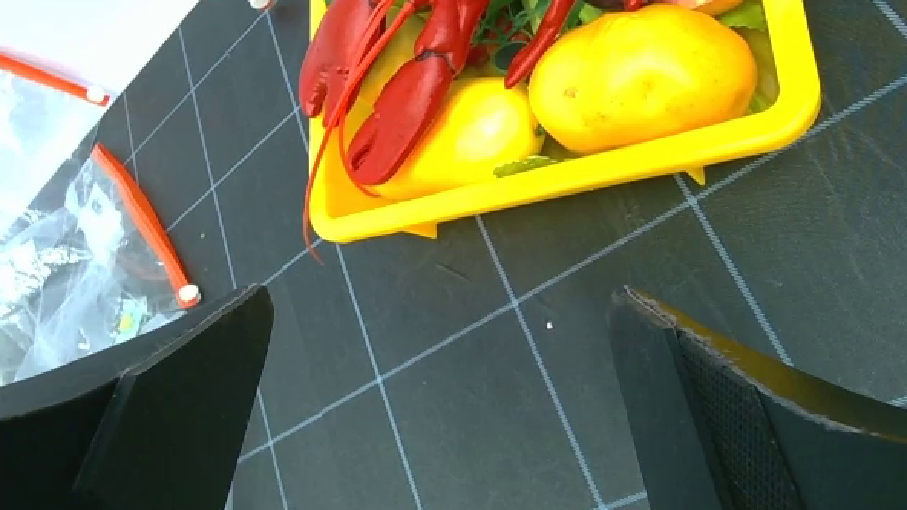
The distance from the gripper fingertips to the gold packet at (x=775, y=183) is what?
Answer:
Not in the image.
What's the forward offset of the tray at (x=471, y=195) from the fingertips along the tool axis?
Answer:
Around 10.8 cm.
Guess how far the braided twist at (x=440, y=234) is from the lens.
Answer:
Not in frame.
